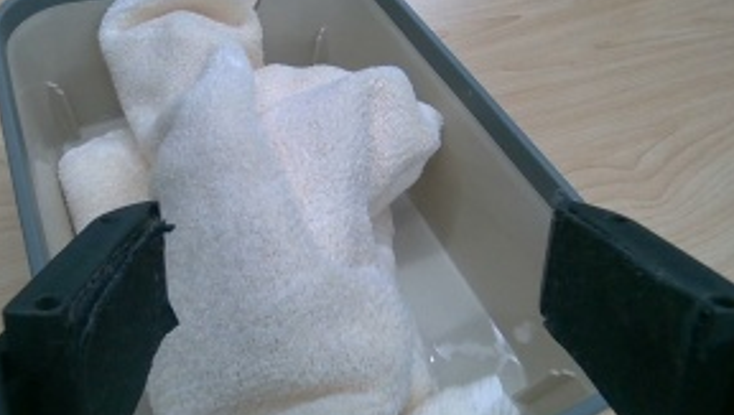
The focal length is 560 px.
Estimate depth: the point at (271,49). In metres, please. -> About 0.334 metres
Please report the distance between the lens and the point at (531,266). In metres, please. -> About 0.249 metres
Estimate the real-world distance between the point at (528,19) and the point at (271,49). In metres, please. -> About 0.233 metres
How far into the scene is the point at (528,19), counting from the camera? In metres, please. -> About 0.462 metres
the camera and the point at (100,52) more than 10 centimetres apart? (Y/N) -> Y
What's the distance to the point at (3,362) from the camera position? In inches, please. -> About 2.4 inches
